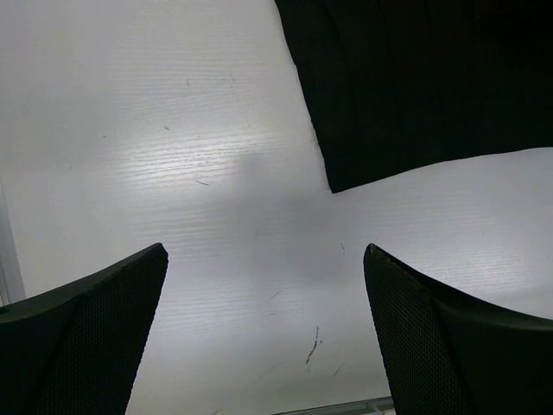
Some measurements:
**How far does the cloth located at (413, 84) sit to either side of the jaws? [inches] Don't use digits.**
Five inches to the right

